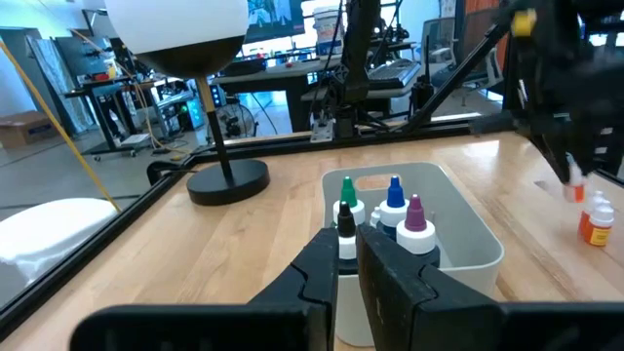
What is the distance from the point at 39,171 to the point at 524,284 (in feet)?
16.283

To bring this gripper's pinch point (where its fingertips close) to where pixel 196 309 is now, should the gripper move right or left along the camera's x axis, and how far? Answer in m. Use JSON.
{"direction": "left", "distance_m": 0.023}

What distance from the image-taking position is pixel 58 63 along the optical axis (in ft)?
13.776

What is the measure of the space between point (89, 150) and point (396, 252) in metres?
5.022

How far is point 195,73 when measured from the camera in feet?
1.617

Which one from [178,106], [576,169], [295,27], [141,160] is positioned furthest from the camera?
[178,106]

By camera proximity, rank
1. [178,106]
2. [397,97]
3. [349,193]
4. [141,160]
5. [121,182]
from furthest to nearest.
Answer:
[178,106]
[141,160]
[121,182]
[397,97]
[349,193]

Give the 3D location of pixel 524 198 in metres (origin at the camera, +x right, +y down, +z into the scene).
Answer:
(0.296, 0.028, 0.442)

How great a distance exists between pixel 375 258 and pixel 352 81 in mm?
622

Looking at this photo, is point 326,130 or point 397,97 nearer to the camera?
point 326,130

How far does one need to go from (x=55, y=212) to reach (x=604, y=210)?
5.158 ft

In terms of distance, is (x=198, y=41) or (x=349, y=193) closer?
(x=349, y=193)

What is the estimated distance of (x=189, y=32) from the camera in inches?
17.27

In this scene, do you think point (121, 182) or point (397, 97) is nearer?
point (397, 97)

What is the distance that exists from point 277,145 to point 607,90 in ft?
1.953

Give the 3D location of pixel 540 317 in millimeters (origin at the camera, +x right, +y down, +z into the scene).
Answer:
(26, 16, 36)

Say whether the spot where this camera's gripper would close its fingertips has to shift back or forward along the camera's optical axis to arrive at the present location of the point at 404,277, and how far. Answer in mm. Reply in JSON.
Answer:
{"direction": "back", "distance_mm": 41}

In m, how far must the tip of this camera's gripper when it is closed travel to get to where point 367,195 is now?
0.306

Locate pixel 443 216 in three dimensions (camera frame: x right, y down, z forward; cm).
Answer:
(14.5, 4.3, 35.5)

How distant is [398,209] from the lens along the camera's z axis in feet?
0.858

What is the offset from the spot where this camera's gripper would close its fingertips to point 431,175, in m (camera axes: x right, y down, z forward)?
(0.128, -0.024, 0.264)

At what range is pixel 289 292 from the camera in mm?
62

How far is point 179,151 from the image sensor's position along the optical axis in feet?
11.520

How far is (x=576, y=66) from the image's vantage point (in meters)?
0.294

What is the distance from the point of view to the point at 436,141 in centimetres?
69.9

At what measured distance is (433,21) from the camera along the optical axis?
160.91 inches

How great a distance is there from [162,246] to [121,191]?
2.886 metres
